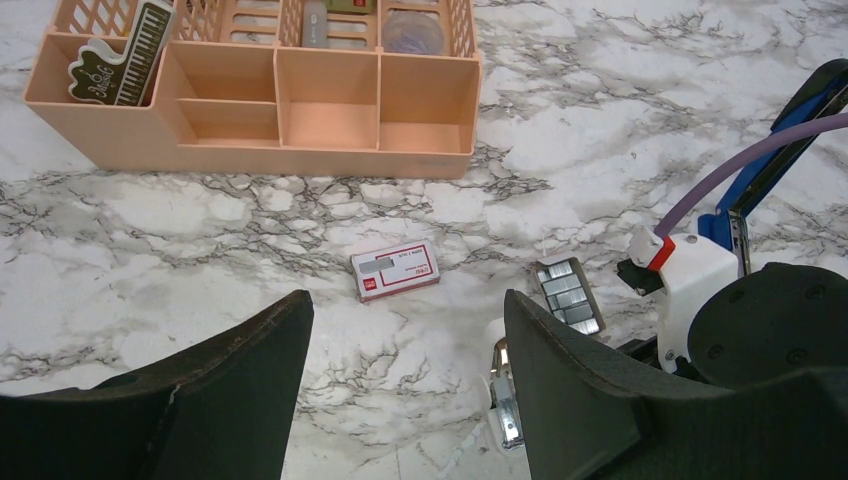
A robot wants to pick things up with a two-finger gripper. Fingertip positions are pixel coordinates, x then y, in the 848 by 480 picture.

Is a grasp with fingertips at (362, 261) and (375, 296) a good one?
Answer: No

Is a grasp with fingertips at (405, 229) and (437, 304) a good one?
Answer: Yes

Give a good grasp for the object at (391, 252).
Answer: [[386, 240], [405, 305]]

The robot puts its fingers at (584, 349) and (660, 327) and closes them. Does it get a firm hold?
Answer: No

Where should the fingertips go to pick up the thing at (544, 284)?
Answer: [[533, 306], [596, 287]]

